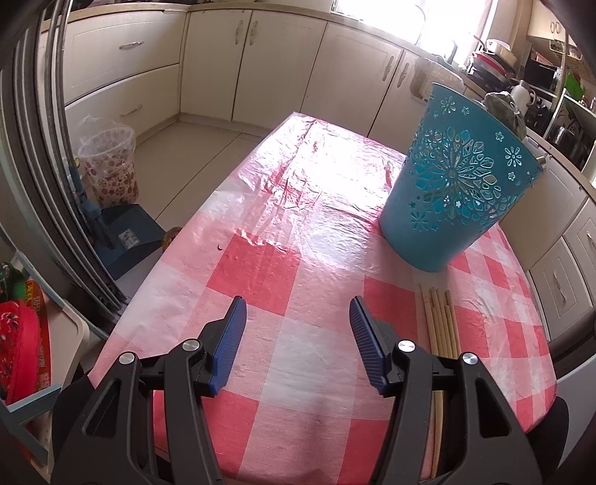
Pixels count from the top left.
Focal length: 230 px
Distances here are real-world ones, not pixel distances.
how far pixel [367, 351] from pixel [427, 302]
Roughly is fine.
Approximately 13 cm.
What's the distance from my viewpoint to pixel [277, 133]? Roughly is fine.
Roughly 30 cm from the viewpoint.
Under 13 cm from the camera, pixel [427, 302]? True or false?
false
